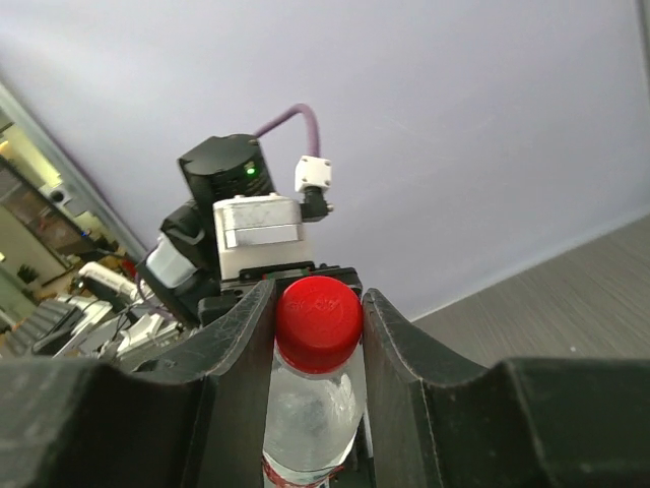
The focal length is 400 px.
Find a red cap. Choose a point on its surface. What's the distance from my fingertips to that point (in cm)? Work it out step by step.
Where the fingertips would meet: at (319, 291), depth ≈ 14.9 cm
Red cap: at (319, 315), depth ≈ 13.3 cm
Ahead = object depth − fingertip depth = 13.3 − 14.9 = -1.6 cm
Right of the fingertips ≈ 0.0 cm
Down from the fingertips ≈ 0.6 cm
Straight-line distance = √(ahead² + right² + down²) = √((-1.6)² + 0.0² + 0.6²) = 1.7 cm
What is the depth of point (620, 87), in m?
0.71
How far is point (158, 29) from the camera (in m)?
0.65
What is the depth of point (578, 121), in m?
0.74
